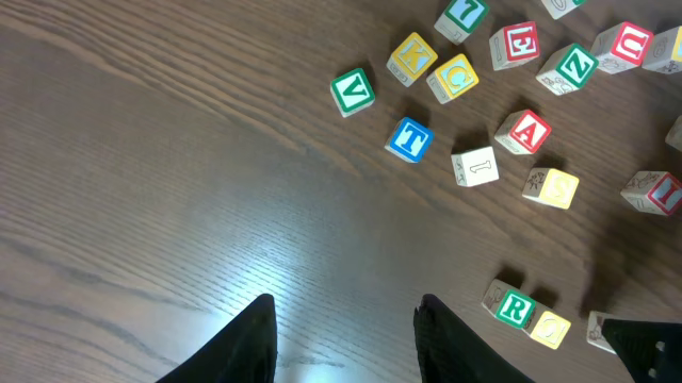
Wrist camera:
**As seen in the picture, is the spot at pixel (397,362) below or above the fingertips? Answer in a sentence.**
The spot at pixel (397,362) appears below the fingertips in the picture.

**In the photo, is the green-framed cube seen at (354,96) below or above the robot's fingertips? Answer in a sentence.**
In the photo, the green-framed cube seen at (354,96) is above the robot's fingertips.

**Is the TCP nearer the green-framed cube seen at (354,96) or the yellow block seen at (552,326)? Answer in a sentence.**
Out of the green-framed cube seen at (354,96) and the yellow block seen at (552,326), the TCP is closer to the green-framed cube.

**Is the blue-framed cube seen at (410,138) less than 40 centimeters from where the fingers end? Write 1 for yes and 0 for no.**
1

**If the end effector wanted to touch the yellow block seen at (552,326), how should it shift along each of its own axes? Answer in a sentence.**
Using the gripper's own axes, the move from the fingertips to the yellow block seen at (552,326) is 19.5 centimeters right, 18.1 centimeters down and 16.2 centimeters forward.

